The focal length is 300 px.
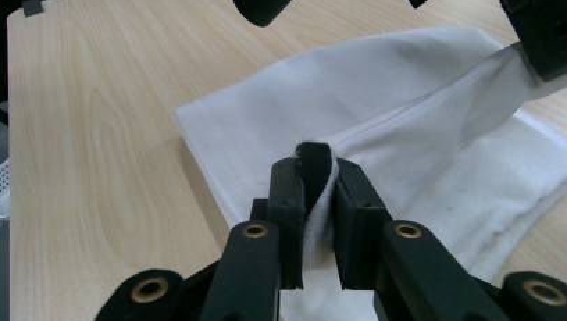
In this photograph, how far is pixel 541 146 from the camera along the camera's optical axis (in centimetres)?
17.2

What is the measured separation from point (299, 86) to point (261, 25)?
75mm

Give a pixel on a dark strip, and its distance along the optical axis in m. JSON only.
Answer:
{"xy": [311, 163], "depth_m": 0.096}

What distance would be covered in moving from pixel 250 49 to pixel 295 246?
22.9cm

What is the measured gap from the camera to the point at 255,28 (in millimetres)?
291

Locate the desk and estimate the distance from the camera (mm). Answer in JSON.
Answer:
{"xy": [95, 135], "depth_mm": 216}

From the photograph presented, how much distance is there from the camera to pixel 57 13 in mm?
358

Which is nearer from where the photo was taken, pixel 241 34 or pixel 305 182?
pixel 305 182

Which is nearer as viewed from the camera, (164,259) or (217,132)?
(164,259)

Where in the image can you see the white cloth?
[378,114]

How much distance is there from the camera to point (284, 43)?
0.884 feet

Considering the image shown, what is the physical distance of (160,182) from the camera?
184 mm

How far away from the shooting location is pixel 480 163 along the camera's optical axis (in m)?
0.168

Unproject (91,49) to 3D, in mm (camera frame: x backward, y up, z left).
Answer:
(-297, 110, 190)

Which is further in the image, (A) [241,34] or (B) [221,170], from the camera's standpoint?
(A) [241,34]

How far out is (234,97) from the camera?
8.90 inches

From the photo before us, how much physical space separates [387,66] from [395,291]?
0.625 ft

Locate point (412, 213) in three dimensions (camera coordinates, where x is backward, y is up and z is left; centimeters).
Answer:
(-14.7, -2.6, -6.3)

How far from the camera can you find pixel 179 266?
15.0 cm

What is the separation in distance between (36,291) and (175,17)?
0.278 meters
